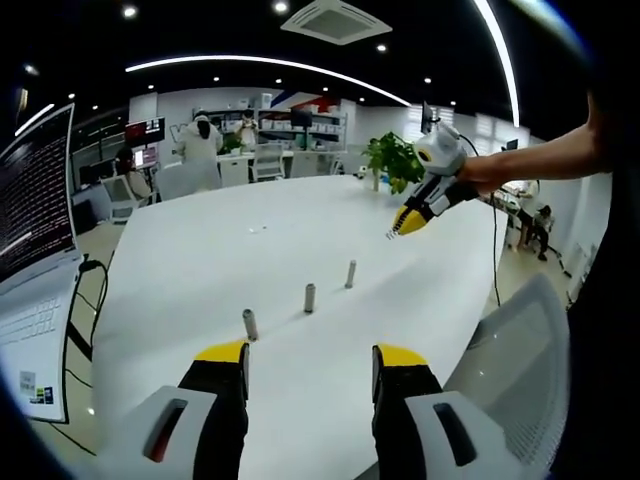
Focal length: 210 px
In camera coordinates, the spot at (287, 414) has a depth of 19.0cm.
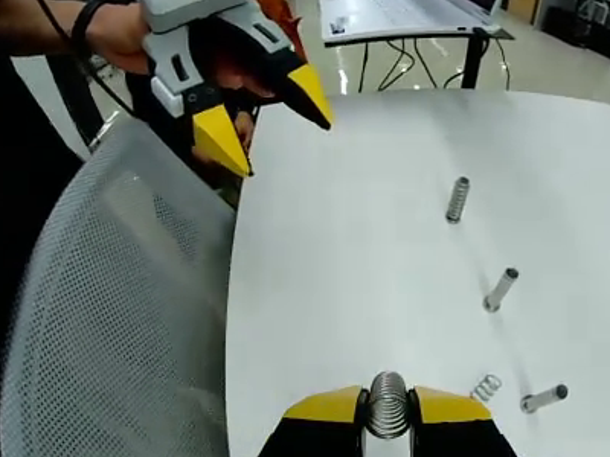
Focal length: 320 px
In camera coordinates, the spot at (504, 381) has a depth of 20.7cm.
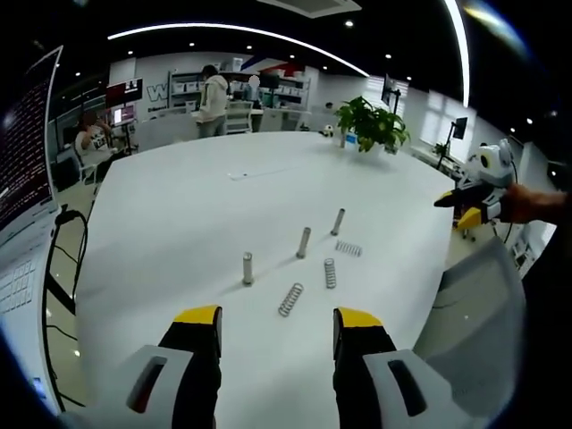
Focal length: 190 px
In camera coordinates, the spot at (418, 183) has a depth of 78.9cm.
